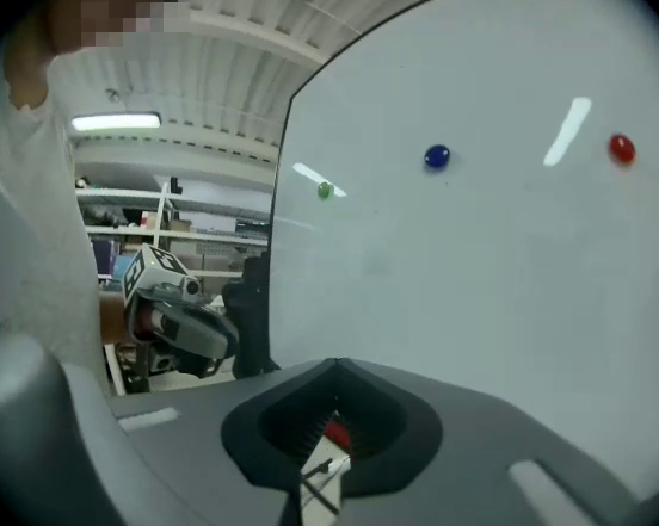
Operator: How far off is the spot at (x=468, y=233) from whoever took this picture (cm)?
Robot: 15.1
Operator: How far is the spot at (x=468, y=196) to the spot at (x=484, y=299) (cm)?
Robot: 10.7
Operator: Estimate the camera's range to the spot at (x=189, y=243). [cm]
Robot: 280.5
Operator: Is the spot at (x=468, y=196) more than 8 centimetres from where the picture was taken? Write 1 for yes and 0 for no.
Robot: 1
